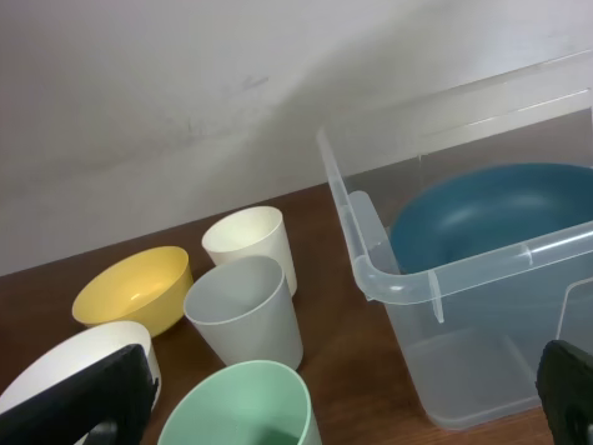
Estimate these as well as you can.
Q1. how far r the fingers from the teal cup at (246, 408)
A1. It measures 167 millimetres.

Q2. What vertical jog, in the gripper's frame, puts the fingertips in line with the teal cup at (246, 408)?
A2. It's 127 millimetres down.

